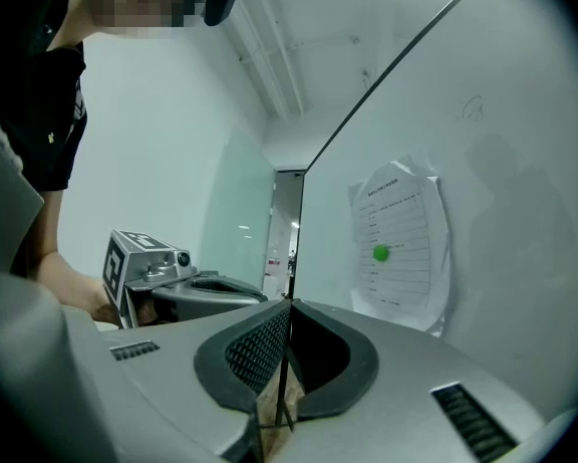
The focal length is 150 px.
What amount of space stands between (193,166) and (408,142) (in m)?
1.346

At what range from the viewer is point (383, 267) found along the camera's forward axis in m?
0.239

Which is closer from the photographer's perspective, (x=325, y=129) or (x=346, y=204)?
(x=346, y=204)

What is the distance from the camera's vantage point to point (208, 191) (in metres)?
1.209

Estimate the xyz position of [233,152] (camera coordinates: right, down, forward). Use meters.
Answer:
(-0.544, -0.760, 1.310)

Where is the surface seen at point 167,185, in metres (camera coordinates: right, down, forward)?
(-0.851, -0.309, 0.867)

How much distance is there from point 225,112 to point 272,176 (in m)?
0.945

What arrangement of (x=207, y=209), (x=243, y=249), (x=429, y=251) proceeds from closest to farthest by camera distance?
(x=429, y=251) → (x=207, y=209) → (x=243, y=249)

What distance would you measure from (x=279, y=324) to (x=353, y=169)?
15.48 inches

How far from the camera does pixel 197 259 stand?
114.1cm

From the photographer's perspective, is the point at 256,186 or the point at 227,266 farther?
the point at 256,186

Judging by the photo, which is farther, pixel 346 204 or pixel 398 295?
pixel 346 204

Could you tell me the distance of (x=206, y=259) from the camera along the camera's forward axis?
1.173 metres

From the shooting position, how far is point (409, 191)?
0.198 meters

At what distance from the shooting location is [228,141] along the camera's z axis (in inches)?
52.30

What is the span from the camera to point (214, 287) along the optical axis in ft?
0.526

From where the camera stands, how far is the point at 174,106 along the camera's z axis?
0.758m

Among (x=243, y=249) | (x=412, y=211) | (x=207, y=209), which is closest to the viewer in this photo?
(x=412, y=211)

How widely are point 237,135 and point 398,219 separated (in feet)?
5.296

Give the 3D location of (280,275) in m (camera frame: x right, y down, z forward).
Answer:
(-0.136, 0.698, 2.350)

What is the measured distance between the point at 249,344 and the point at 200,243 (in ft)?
4.328

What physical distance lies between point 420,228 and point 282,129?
241.4cm

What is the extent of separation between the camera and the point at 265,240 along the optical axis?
1.865 m
